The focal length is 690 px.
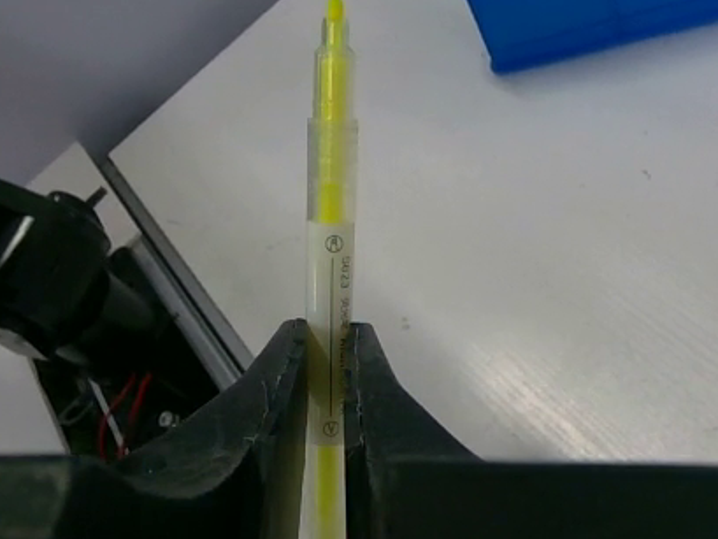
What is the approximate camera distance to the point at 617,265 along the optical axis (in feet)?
1.188

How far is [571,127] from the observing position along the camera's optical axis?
42.6cm

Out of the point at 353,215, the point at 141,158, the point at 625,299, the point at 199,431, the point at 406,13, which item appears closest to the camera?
the point at 199,431

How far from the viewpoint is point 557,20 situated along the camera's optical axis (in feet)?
1.423

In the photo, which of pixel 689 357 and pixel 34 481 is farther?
pixel 689 357

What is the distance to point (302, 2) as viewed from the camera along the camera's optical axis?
0.650m

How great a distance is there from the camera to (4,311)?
0.372 meters

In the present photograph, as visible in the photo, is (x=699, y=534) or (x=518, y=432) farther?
(x=518, y=432)

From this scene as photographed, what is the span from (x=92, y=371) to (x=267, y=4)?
44.2 cm

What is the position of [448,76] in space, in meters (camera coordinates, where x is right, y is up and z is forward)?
(0.065, 0.141, 0.501)

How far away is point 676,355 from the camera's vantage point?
1.064ft

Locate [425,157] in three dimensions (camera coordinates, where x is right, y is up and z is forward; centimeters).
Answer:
(4.5, 7.6, 46.7)

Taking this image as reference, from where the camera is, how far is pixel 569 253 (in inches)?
14.90

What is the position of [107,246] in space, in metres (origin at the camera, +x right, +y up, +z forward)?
(-0.151, 0.014, 0.413)

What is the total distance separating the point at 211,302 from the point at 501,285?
20.8 cm

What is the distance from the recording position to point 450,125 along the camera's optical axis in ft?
1.553

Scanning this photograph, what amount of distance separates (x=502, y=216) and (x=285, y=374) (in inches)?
12.65

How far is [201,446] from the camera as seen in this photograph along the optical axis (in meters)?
0.082

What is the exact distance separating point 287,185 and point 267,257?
64mm

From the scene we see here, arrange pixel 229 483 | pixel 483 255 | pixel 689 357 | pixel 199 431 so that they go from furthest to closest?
pixel 483 255 → pixel 689 357 → pixel 199 431 → pixel 229 483

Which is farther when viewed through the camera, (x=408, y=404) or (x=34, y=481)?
(x=408, y=404)

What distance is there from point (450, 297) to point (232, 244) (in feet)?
0.606

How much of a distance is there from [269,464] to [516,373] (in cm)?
29.5
